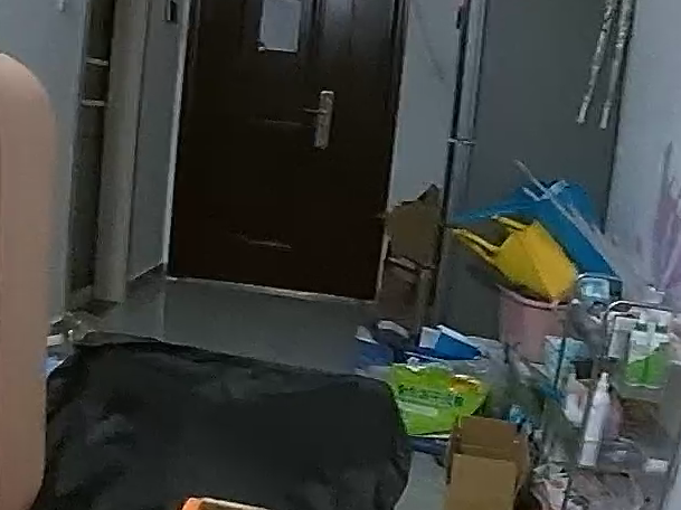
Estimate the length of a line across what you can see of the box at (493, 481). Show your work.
True size ≈ 18.3 cm
Endpoints: (447, 477), (522, 484)
Apparent size = √((522 − 447)² + (484 − 477)²) = 75 px
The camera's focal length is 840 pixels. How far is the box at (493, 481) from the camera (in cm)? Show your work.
Depth = focal length × true size / apparent size = 840 × 18.3 / 75 = 205.0 cm
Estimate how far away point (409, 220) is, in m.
4.24
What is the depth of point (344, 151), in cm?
452.2
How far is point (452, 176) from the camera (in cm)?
276.9
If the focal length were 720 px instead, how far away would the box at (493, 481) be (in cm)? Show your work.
Depth = focal length × true size / apparent size = 720 × 18.3 / 75 = 175.7 cm
